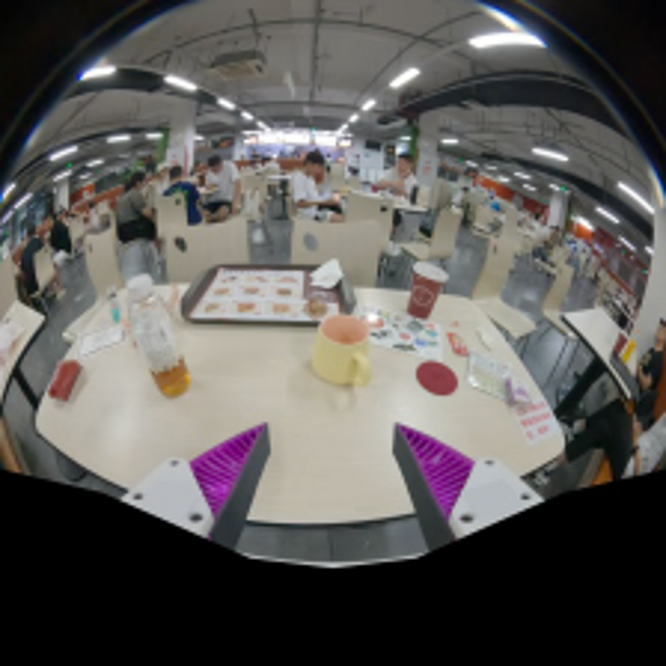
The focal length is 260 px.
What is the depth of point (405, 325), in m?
0.620
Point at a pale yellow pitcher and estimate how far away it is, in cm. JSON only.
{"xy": [346, 349], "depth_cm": 40.1}
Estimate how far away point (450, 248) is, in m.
2.071
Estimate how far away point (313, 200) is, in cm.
239.7
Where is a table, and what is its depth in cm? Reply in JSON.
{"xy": [298, 447], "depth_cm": 34.5}
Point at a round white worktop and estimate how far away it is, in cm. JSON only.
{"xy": [283, 432], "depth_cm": 36.2}
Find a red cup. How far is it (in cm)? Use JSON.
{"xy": [426, 289], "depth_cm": 59.3}
